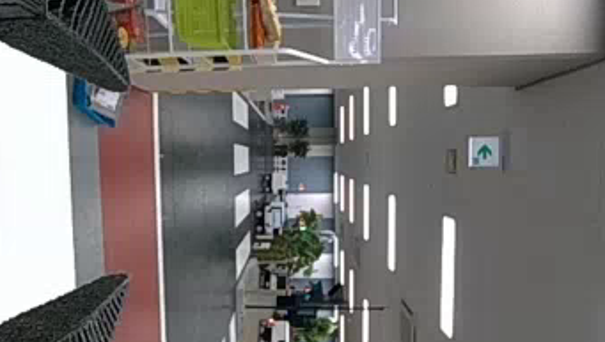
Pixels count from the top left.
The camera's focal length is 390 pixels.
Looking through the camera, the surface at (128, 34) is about 4.8 feet away.
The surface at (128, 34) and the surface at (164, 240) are 7.0 feet apart.
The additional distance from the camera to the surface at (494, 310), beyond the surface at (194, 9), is 6.0 feet.
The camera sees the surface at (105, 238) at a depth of 7.2 feet.
